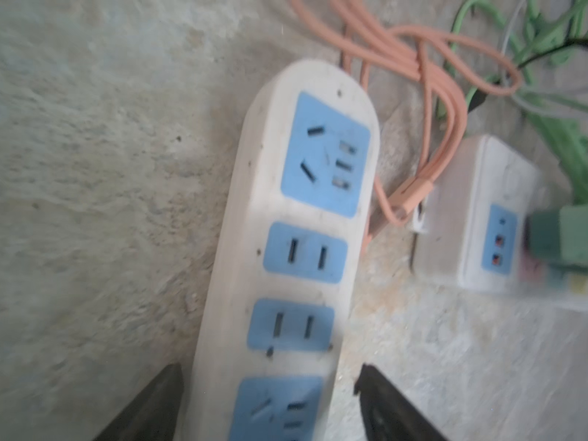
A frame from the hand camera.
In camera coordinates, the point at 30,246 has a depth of 70 mm.
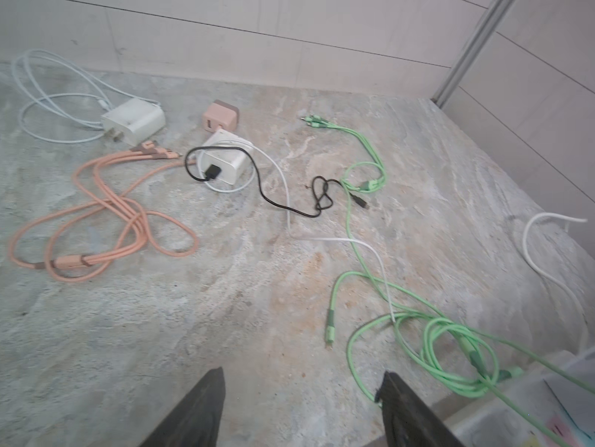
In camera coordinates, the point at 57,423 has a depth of 169 mm.
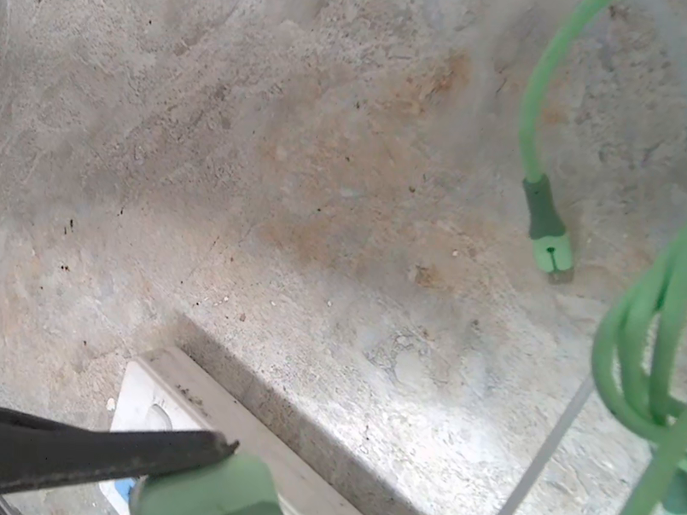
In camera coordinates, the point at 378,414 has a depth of 222 mm.
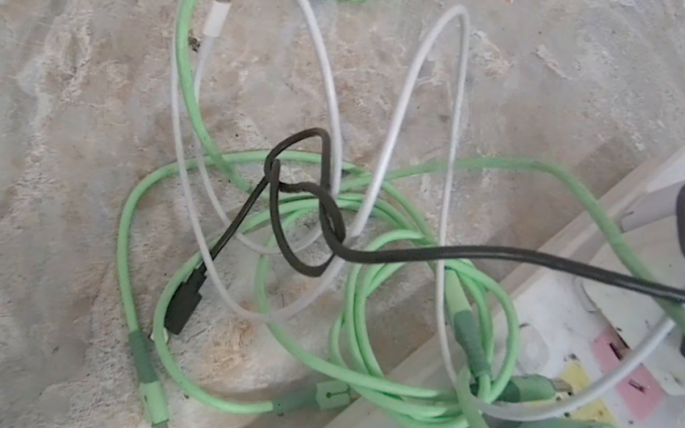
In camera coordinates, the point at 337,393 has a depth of 216 mm.
